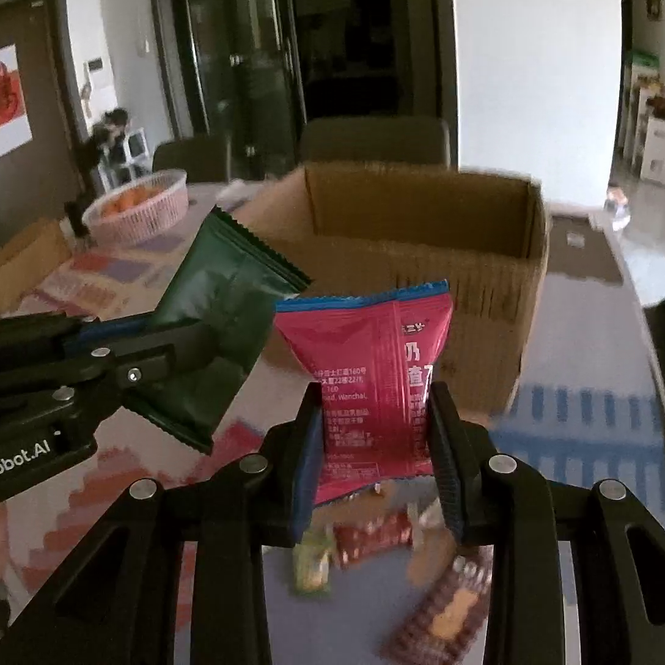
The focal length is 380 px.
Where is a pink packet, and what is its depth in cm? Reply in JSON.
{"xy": [371, 372], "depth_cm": 10.6}
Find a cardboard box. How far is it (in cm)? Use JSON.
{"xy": [420, 262], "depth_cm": 22.2}
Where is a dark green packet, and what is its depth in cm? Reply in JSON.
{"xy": [233, 290], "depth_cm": 14.0}
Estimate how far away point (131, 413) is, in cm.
31.2
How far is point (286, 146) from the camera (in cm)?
178.5
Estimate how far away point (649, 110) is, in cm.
249.9
